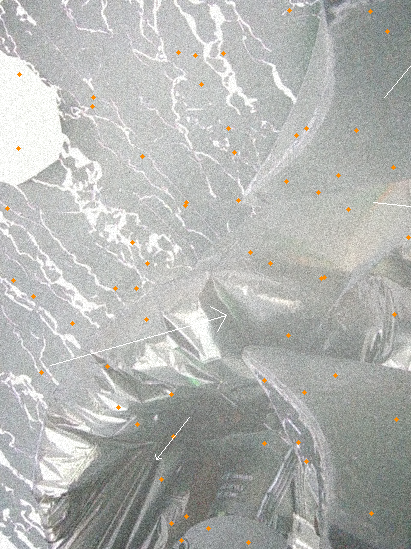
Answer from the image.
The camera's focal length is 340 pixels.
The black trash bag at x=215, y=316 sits 14.0 centimetres from the camera.
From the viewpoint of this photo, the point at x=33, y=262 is 44.0 centimetres away.
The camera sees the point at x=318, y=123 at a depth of 6.9 centimetres.
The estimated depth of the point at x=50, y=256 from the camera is 43.5 centimetres.
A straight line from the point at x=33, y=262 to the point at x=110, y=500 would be 34.1 centimetres long.
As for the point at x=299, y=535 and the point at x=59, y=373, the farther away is the point at x=59, y=373.
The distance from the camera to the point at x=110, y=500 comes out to 18.3 centimetres.
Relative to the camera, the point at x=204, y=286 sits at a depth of 14.0 centimetres.
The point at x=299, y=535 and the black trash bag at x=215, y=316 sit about 12.2 centimetres from each other.
